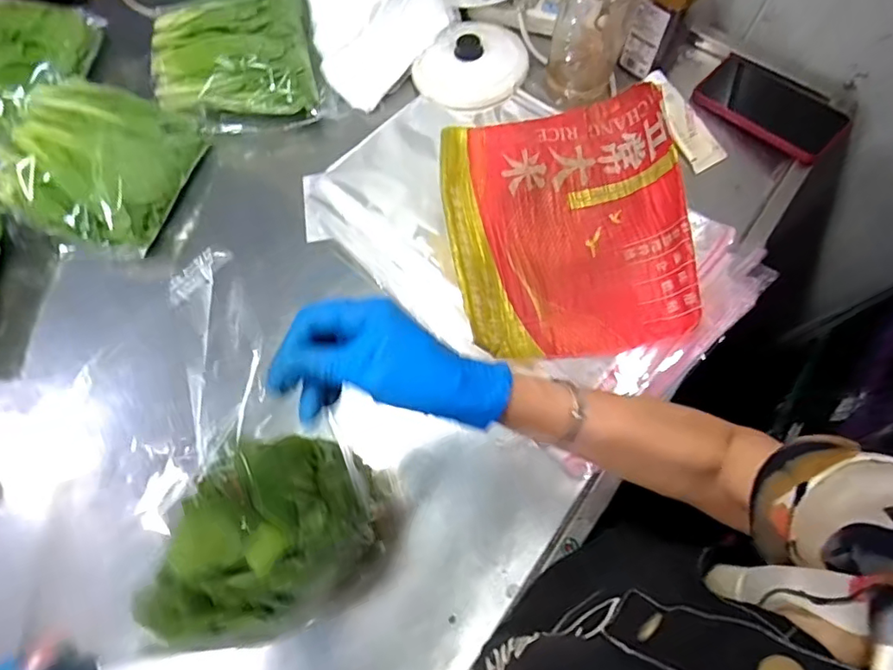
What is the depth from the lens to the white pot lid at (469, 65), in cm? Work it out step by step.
Opposite edges: (410, 68), (528, 68)
Real size across the line of sight ≈ 14.7 cm
Apparent size = 528 − 410 = 118 px
Focal length ≈ 560 px
Distance from the camera = focal length × real size ÷ apparent size = 560 × 14.7 ÷ 118 = 69.8 cm
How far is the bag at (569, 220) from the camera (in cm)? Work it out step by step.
Opposite edges: (546, 116), (600, 356)
Real size across the line of sight ≈ 26.3 cm
Apparent size = √((600 − 546)² + (356 − 116)²) = 246 px
Distance from the camera = focal length × real size ÷ apparent size = 560 × 26.3 ÷ 246 = 59.9 cm
